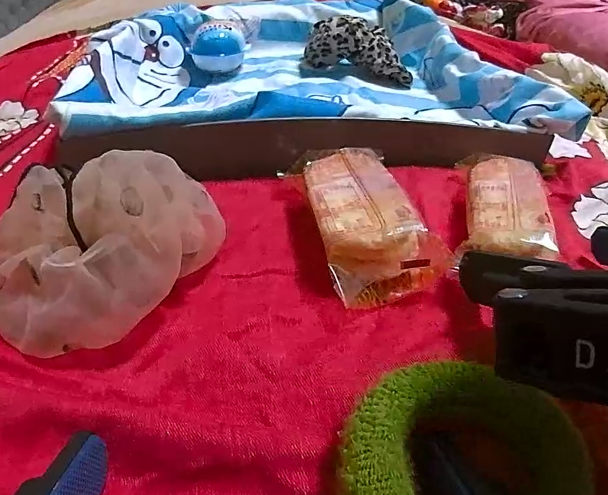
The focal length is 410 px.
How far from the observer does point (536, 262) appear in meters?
0.117

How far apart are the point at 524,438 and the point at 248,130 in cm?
17.8

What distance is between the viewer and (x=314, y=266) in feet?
0.546

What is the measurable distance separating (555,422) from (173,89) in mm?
327

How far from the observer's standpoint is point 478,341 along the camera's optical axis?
5.41 inches

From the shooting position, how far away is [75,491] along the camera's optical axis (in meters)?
0.076

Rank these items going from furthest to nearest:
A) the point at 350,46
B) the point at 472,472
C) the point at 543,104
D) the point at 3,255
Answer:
the point at 350,46 > the point at 543,104 > the point at 3,255 > the point at 472,472

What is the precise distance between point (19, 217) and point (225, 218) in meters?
0.092

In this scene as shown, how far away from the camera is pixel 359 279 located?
0.145m

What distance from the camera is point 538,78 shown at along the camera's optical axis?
37.0cm

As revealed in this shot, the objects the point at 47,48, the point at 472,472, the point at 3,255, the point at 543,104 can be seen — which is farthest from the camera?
the point at 47,48

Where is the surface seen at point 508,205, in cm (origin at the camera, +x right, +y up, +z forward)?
(9.1, 2.2, 16.9)

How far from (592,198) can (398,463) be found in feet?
0.806

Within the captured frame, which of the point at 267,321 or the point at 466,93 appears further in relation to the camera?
the point at 466,93

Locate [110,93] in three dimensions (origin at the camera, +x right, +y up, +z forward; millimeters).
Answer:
(-129, 112, 252)

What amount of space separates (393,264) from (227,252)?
6.8 cm

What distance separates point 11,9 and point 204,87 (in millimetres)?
895

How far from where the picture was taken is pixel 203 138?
0.654ft

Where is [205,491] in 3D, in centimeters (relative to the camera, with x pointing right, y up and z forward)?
(-2.6, -6.4, 9.4)

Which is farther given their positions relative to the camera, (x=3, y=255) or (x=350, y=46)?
(x=350, y=46)

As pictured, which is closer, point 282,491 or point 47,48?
point 282,491

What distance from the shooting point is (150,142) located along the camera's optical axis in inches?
7.60

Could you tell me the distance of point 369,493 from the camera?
0.246ft
